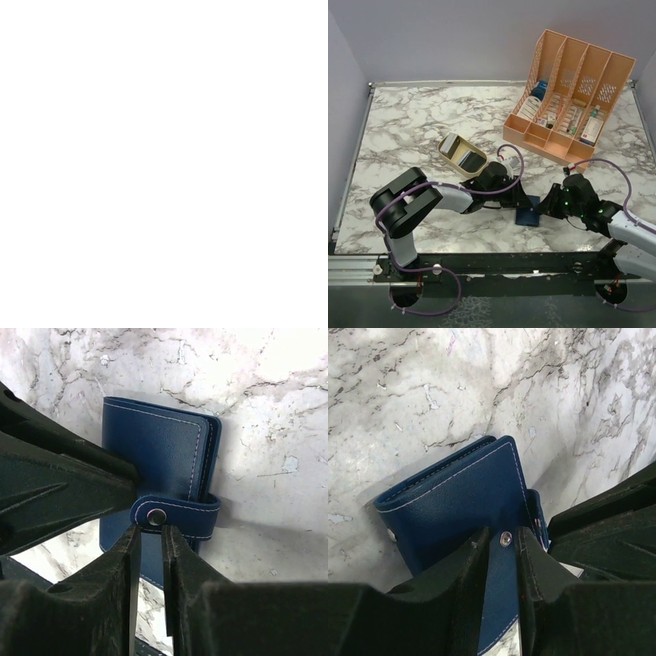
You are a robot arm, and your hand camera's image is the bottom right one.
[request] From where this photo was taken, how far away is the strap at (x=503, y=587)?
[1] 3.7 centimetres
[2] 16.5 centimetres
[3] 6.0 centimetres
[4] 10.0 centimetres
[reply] 2
